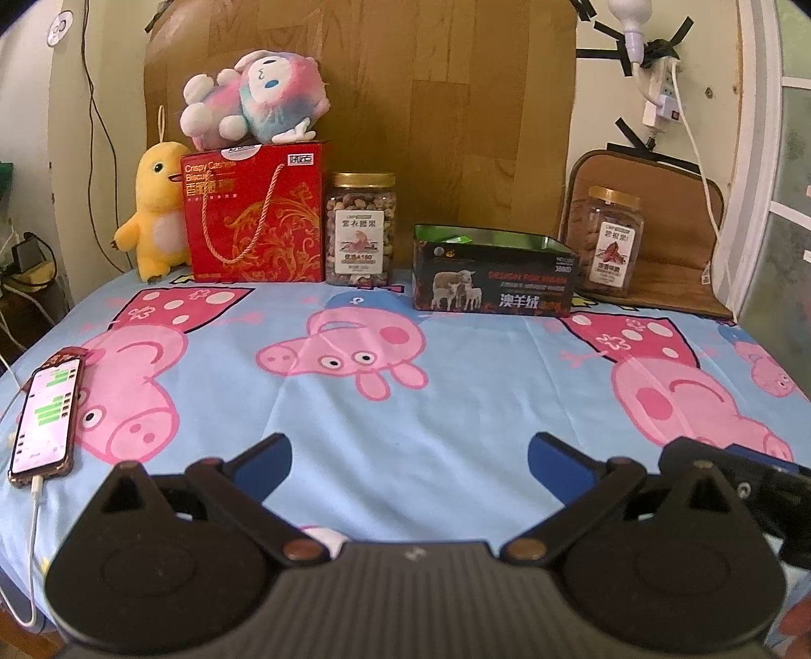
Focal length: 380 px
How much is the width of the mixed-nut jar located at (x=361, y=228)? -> 88 mm.
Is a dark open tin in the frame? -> Yep.
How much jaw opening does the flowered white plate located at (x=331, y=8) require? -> This image doesn't seem to have a flowered white plate in it.
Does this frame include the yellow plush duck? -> Yep.
